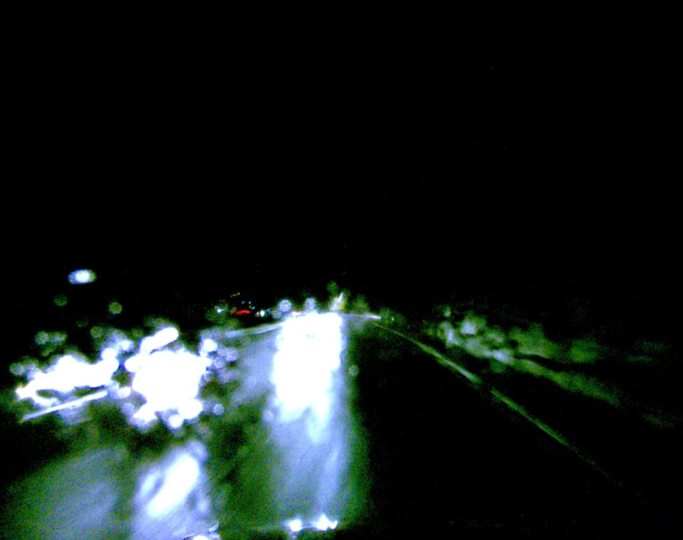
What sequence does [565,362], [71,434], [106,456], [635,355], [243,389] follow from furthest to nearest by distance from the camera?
[243,389], [565,362], [106,456], [71,434], [635,355]

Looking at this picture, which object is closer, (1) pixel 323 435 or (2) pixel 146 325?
(1) pixel 323 435

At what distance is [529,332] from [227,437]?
672cm

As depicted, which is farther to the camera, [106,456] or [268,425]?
[106,456]

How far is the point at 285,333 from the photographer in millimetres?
28764

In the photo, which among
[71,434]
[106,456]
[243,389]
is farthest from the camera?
[243,389]

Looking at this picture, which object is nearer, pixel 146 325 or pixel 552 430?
pixel 552 430

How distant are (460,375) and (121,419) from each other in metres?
7.24

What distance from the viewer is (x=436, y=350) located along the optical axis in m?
18.5

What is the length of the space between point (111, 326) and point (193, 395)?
1.50 meters

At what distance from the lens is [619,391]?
21.8 feet

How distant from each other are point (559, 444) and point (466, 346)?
40.7 ft

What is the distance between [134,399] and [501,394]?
580 centimetres

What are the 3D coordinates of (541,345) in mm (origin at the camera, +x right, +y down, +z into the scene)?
(3852, 1426, 10153)

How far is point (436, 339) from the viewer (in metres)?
23.9

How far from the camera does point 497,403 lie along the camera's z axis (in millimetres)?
8408

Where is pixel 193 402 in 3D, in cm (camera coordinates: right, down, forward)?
(-215, 191, 804)

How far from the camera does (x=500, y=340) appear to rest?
1285cm

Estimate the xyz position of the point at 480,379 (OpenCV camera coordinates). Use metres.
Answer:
(2.87, 2.21, 10.91)

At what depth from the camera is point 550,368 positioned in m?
9.51

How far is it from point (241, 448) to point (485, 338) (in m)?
10.6

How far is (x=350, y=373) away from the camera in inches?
504

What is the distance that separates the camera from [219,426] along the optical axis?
7864 mm
